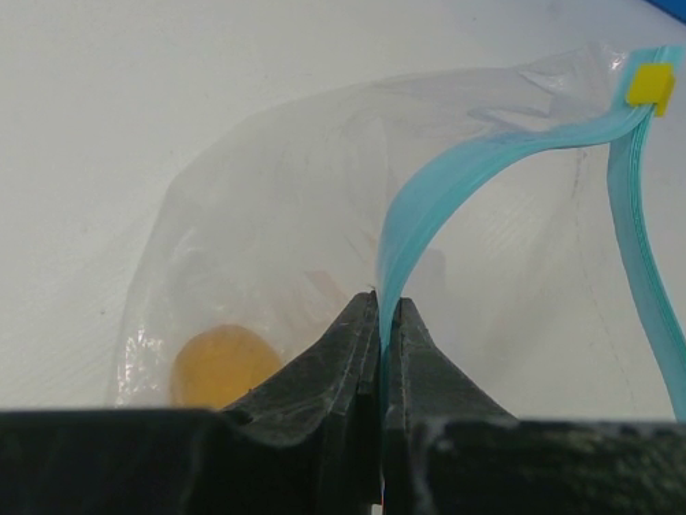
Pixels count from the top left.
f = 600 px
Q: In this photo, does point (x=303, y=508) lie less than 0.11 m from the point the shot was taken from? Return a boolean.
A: true
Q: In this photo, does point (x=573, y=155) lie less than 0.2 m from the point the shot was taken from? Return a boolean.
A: false
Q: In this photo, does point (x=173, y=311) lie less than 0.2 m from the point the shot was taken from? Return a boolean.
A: false
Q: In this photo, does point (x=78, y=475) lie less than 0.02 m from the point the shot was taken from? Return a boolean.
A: false
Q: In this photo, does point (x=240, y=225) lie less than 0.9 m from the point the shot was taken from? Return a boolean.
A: true
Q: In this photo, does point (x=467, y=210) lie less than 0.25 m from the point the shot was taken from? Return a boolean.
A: false
